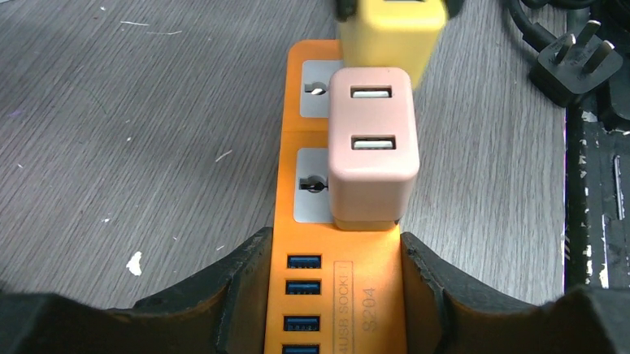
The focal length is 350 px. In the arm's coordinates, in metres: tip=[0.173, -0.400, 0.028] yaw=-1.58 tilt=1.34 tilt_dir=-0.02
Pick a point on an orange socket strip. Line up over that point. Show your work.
Orange socket strip: pixel (359, 338)
Where the gripper would land: (335, 239)
Offset right in the picture ~ 0.007 m
Offset up in the picture ~ -0.041 m
Picture right, in the arm's axes = (cos(yaw), sin(yaw)) = (cos(-1.58), sin(-1.58)) = (-0.009, -1.000)
Picture up, in the arm's axes = (-sin(yaw), cos(yaw)) = (1.000, -0.009)
Move = offset right * picture right + offset up * picture up = 0.007 * (-0.009, -1.000) + (-0.041) * (1.000, -0.009) = (-0.041, -0.007) m
New position = tip + move = (0.173, -0.400) + (-0.041, -0.007) = (0.132, -0.407) m
Distance to move = sqrt((-0.041)**2 + (-0.007)**2) = 0.042 m
Lined up before moving (within 0.02 m)? 0.042 >= 0.02, so no
